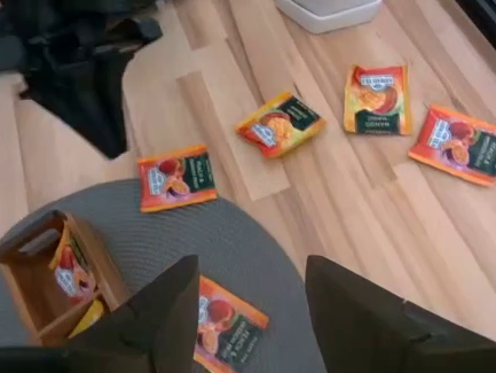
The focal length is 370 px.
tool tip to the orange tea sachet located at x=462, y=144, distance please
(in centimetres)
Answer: 33
